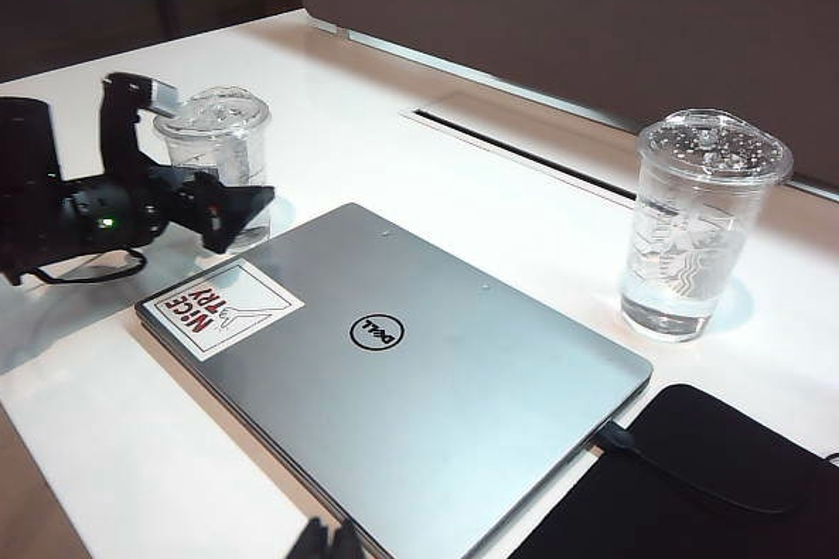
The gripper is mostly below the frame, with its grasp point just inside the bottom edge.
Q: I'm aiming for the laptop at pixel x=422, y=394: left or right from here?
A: right
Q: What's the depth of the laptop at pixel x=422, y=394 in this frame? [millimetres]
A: 426
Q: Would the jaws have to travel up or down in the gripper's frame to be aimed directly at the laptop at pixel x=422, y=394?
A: down
